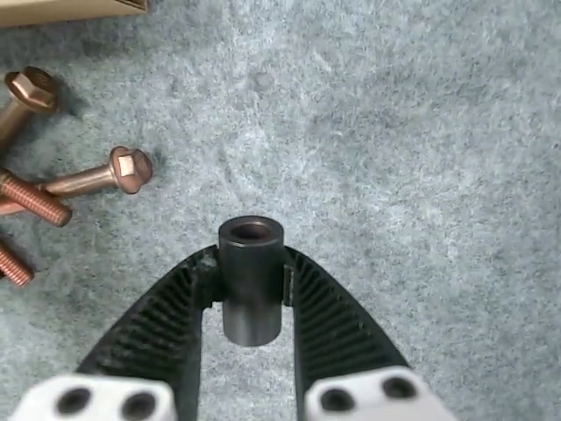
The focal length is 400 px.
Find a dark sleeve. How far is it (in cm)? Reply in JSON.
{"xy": [252, 250], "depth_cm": 11.5}
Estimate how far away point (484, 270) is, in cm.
18.3
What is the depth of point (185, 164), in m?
0.170
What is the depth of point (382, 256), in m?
0.182
